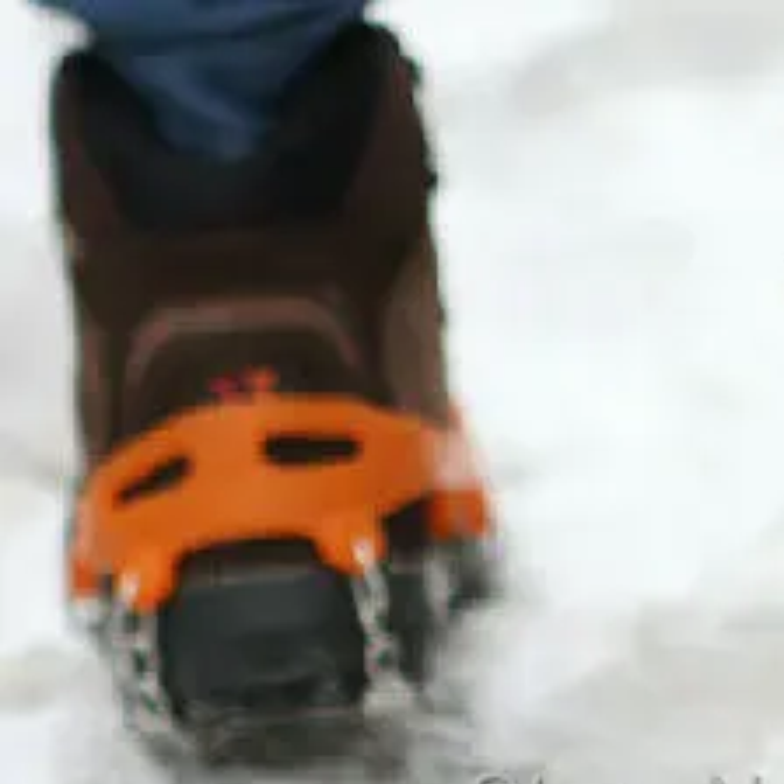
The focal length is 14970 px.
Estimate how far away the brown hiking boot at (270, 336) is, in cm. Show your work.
Edges: (107, 61), (169, 729)
True size: about 14.7 cm
Size in the image = sqrt((169 - 107)^2 + (729 - 61)^2) = 671 px
Depth = focal length * true size / size in the image = 14970 * 14.7 / 671 = 328.0 cm
